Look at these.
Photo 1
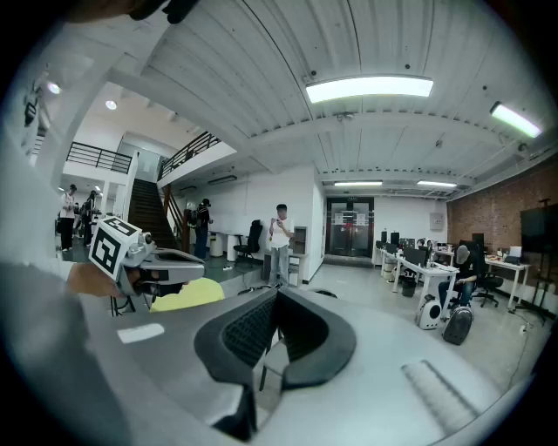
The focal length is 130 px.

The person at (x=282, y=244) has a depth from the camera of 2.42 meters.
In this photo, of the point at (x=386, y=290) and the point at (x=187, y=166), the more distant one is the point at (x=187, y=166).
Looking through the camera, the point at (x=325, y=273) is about 3.48 meters away.
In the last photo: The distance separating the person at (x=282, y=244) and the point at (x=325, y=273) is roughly 1.96 meters.
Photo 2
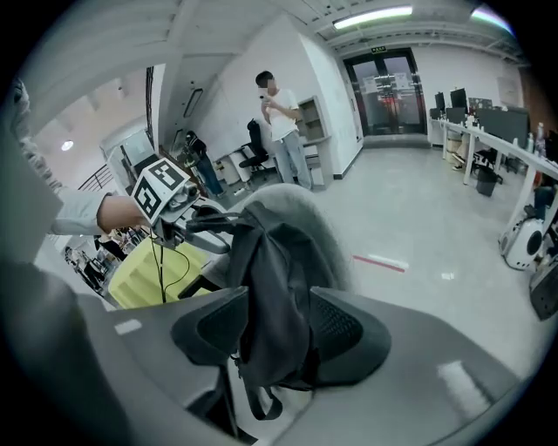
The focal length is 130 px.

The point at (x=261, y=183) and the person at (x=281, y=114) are 1.17 meters apart.
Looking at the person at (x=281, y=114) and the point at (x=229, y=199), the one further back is the point at (x=229, y=199).
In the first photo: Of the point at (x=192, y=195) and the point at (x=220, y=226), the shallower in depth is the point at (x=220, y=226).
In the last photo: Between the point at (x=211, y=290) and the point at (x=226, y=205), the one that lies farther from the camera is the point at (x=226, y=205).
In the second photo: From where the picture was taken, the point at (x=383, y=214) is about 1.12 meters away.
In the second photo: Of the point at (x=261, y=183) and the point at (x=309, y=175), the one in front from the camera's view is the point at (x=309, y=175).
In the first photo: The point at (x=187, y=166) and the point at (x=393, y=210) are 6.89 meters apart.
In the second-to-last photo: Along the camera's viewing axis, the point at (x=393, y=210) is 3.88 meters out.
